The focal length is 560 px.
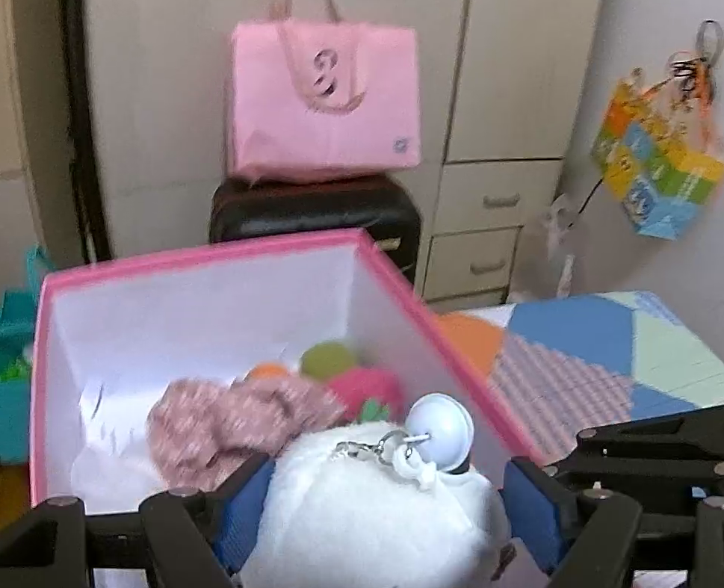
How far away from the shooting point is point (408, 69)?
0.913 m

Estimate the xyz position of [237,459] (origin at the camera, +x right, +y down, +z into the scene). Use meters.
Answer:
(-0.065, 0.084, 0.273)

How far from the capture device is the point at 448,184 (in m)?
1.222

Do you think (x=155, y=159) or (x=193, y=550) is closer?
(x=193, y=550)

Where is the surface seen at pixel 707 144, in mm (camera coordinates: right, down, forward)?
(615, -282, 841)

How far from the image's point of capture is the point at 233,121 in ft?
2.814

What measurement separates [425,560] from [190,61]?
36.96 inches

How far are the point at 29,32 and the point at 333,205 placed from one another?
2.342 feet

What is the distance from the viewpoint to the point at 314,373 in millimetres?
367

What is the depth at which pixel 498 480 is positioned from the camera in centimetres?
24.7

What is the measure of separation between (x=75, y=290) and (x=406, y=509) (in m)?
0.253

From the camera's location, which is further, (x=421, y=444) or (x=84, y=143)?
(x=84, y=143)

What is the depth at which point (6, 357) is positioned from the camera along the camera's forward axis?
864 millimetres

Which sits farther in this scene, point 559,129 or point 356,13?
point 559,129

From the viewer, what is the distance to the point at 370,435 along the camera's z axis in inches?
5.98

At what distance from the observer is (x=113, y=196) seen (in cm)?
96.0

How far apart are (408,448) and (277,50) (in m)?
0.851
